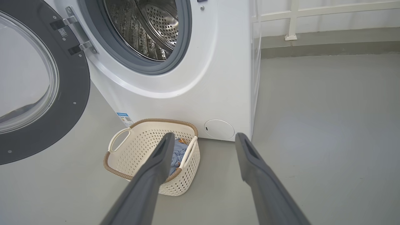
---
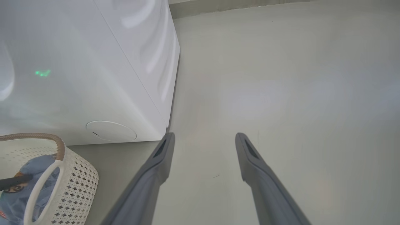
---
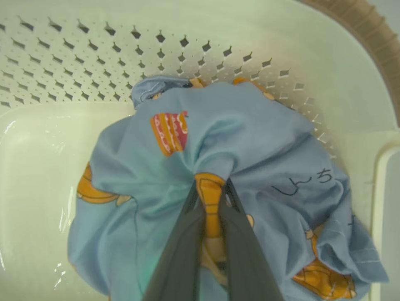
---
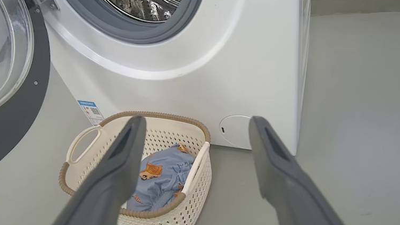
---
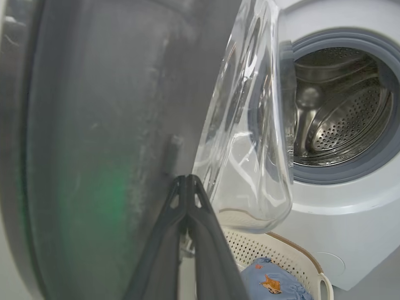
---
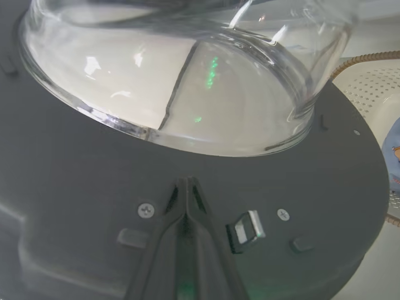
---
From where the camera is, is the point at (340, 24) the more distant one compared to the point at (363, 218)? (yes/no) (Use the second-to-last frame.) no
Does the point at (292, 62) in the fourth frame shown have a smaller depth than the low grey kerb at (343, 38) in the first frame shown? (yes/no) yes
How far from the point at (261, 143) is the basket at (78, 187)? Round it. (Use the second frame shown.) 0.41m
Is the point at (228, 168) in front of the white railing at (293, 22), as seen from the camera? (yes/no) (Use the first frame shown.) yes
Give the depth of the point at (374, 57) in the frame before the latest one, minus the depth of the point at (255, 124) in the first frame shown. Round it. -0.24m
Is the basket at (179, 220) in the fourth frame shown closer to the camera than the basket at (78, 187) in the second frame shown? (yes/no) no
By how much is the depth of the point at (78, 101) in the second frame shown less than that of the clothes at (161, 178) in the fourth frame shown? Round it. 0.23m
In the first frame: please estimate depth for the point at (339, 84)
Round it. 0.70m
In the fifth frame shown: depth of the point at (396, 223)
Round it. 0.47m
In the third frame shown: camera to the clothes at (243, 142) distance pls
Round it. 0.09m
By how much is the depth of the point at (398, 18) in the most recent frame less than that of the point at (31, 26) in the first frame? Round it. 0.06m
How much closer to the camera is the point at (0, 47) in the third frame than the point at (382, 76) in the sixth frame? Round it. 0.31m
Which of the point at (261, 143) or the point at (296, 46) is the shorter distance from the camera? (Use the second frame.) the point at (261, 143)
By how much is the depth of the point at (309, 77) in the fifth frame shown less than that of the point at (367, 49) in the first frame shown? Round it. 0.37m
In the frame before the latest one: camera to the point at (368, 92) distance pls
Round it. 0.42m
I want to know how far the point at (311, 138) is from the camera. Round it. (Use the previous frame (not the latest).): 0.51m
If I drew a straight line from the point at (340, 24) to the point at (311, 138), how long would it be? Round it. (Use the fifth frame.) 0.24m
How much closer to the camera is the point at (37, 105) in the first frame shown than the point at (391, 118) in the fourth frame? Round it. 0.22m
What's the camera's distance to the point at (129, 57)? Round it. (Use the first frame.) 0.50m
